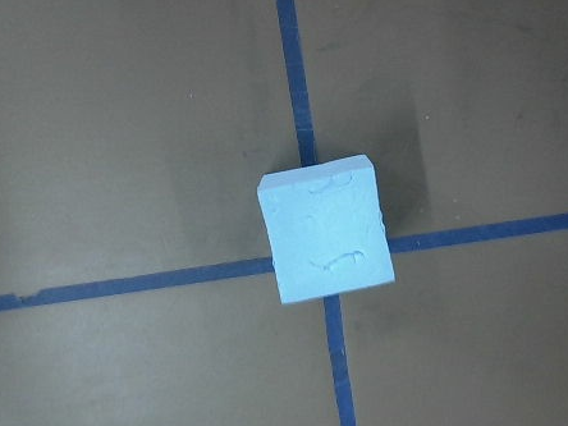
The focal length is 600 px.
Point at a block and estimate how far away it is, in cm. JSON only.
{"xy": [320, 210], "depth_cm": 29.4}
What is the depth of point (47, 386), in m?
0.376
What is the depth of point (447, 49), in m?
0.333
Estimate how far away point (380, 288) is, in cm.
36.7
